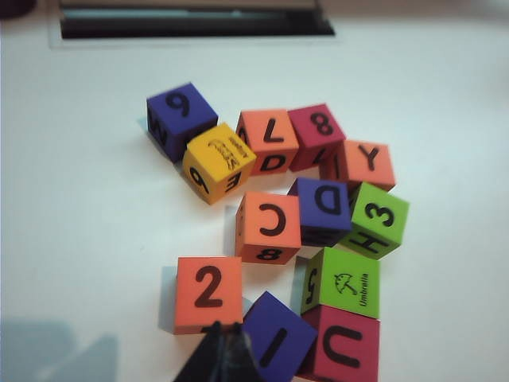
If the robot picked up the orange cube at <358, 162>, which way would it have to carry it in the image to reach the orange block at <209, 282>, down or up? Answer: Down.
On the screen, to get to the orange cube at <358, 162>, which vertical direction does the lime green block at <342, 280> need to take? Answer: Up.
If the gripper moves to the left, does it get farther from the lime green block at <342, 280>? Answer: Yes.
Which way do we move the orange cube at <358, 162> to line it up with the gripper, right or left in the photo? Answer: Left.
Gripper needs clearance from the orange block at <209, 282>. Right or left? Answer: Right.
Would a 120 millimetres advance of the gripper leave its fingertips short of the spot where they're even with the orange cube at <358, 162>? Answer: Yes.
